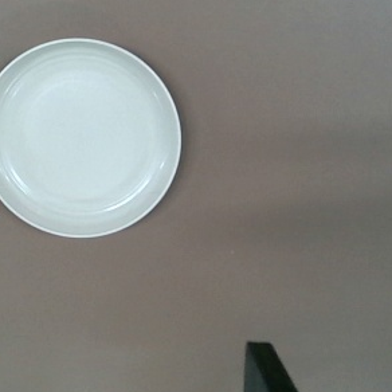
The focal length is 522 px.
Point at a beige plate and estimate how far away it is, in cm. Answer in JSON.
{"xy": [79, 136], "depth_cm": 52.5}
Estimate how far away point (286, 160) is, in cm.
53.6
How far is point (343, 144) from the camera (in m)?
0.532
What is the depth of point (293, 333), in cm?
58.3
